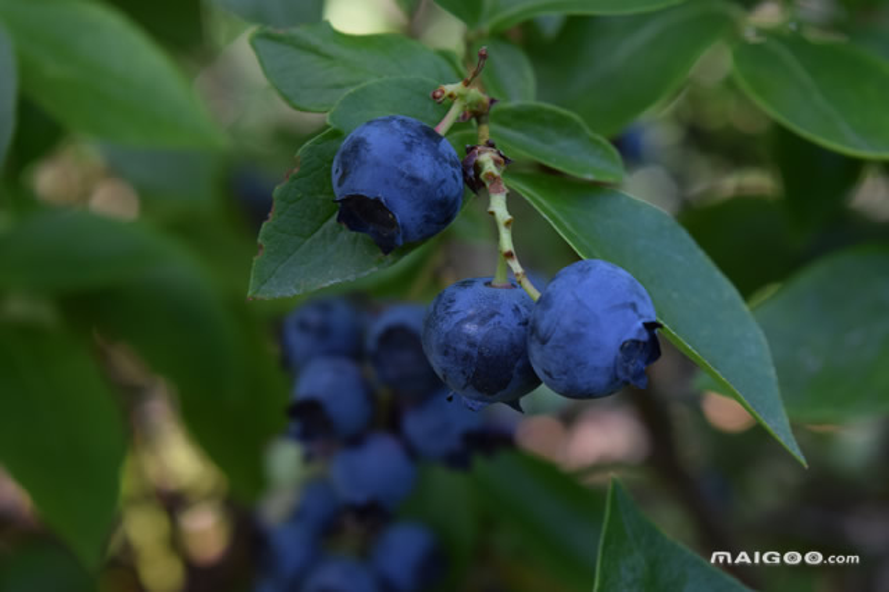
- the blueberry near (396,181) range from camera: 13 centimeters
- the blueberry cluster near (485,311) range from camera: 13 centimeters
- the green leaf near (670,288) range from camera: 14 centimeters
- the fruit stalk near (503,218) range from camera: 13 centimeters
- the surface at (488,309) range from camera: 13 centimeters
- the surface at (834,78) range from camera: 18 centimeters
